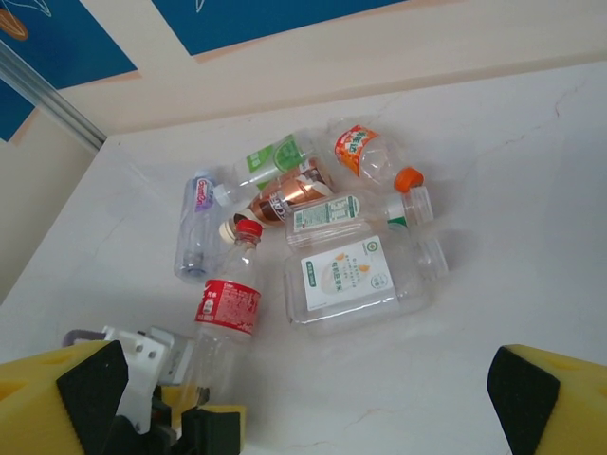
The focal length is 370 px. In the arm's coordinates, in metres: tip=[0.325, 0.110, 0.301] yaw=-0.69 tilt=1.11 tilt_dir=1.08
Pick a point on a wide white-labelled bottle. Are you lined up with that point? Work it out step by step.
Wide white-labelled bottle: pixel (346, 275)
Going straight down, the gripper lands at: (430, 446)
Offset right in the image: about -0.050 m
Offset up in the image: about 0.147 m
Image right, in the arm's axes = (cos(yaw), sin(yaw)) = (cos(-0.69), sin(-0.69)) = (0.771, -0.637)
Image up, in the arm's axes = (-sin(yaw), cos(yaw)) = (0.637, 0.771)
Move = offset right * image right + offset up * image up = -0.050 * (0.771, -0.637) + 0.147 * (0.637, 0.771) = (0.055, 0.145) m
Target = tip + move = (0.325, 0.110) + (0.055, 0.145) = (0.380, 0.255) m
Length of the move = sqrt(0.055^2 + 0.145^2) = 0.155 m
Lined up (within 0.02 m)? 0.155 >= 0.02, so no
